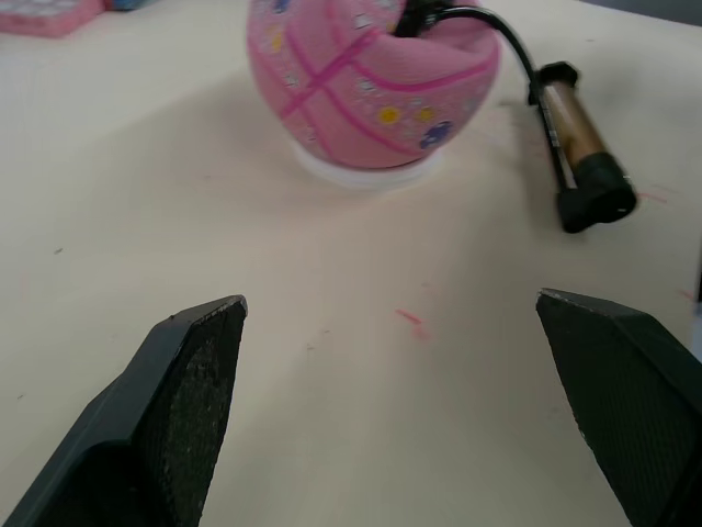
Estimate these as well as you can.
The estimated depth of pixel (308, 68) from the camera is 0.222 m.
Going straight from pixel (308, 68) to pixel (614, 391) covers 0.201 m.
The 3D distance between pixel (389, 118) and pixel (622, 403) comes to 0.189 m.
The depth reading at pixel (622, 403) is 0.071 m.
